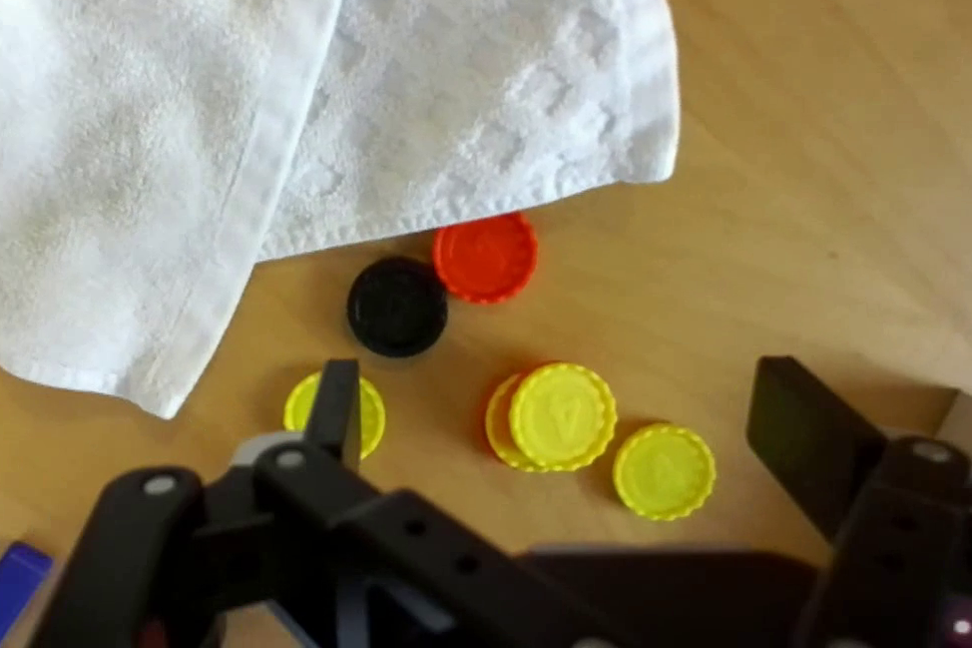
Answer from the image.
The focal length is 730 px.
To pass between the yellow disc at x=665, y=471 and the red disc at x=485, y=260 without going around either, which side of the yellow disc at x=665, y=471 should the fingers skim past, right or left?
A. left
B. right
A

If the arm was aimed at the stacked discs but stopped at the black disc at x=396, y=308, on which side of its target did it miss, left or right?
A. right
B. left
B

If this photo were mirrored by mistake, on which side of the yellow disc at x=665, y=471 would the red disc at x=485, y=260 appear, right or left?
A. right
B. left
A

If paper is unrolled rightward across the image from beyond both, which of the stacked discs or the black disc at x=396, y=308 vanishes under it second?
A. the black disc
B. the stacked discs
B

